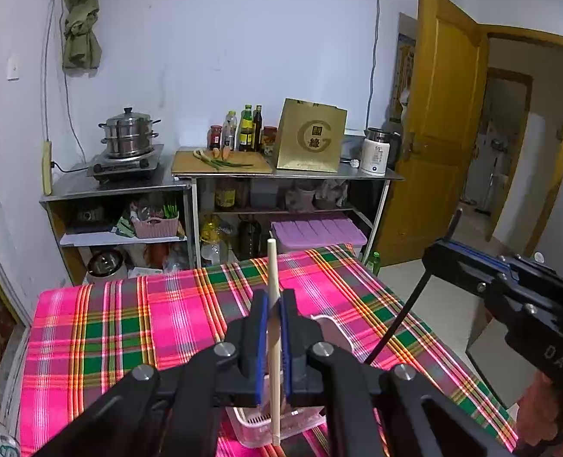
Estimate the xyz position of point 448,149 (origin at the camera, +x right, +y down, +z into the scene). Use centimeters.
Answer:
(114.8, -53.5, 150.5)

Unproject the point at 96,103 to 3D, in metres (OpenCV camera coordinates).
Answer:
(-1.026, -0.702, 1.096)

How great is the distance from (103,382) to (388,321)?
0.538 m

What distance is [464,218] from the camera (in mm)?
2939

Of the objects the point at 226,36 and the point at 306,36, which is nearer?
the point at 226,36

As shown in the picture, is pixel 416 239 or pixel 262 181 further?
pixel 416 239

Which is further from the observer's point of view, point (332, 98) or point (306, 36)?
point (332, 98)

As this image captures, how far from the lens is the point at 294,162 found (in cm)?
119.7

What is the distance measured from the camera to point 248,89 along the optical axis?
1.346 meters

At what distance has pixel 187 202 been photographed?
3.623 feet

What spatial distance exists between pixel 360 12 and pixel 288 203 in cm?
137.5

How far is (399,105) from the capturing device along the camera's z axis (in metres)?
1.567

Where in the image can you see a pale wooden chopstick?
(273, 364)

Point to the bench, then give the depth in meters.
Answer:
(125,320), 0.413 meters

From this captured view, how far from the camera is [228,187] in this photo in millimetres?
1465

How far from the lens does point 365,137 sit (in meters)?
1.306

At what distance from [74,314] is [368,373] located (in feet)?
1.813

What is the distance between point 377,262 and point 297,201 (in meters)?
0.631

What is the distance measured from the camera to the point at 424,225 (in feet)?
5.863
